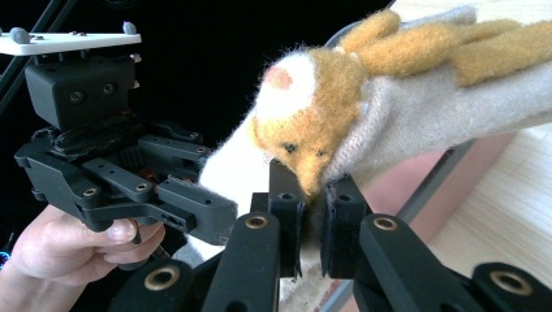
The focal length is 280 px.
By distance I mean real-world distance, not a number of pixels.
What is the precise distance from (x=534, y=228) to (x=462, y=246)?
0.157 ft

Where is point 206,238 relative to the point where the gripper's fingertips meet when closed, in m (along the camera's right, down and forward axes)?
(-0.040, 0.030, 0.014)

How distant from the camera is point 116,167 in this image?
0.15 m

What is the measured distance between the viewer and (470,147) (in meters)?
0.19

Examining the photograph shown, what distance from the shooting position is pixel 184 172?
18.0 centimetres

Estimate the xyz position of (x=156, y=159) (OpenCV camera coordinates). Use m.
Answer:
(-0.076, 0.002, 0.182)

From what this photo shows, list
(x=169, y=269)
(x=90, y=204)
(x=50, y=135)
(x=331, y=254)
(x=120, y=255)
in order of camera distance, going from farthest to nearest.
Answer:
(x=120, y=255) → (x=50, y=135) → (x=90, y=204) → (x=331, y=254) → (x=169, y=269)

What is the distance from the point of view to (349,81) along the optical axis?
8.9 cm

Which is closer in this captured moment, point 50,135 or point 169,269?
point 169,269

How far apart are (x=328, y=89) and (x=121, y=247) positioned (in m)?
0.17

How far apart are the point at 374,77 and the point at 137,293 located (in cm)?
8.8

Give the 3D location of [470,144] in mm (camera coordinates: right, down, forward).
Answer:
(128, -7, 184)

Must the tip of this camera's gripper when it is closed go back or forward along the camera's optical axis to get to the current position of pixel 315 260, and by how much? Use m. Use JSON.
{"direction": "back", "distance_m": 0.021}

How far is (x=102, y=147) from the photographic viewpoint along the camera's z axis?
161mm

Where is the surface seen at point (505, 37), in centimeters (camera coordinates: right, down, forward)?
(7.7, -4.0, 9.4)

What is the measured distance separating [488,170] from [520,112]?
18.0 cm

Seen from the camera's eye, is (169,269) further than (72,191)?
No

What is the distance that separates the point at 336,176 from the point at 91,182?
11.4 centimetres

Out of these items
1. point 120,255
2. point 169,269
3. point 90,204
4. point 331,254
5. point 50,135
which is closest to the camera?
point 169,269

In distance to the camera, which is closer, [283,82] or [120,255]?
[283,82]

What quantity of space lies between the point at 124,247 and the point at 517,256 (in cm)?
27.6

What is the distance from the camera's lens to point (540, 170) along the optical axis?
216 mm

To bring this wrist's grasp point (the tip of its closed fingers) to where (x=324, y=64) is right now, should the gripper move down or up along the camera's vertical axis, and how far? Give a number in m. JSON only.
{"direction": "up", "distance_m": 0.036}

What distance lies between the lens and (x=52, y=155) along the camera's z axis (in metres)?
0.15

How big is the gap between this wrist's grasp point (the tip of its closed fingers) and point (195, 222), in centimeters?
5.4

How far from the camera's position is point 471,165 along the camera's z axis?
0.692 ft

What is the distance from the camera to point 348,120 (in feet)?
0.30
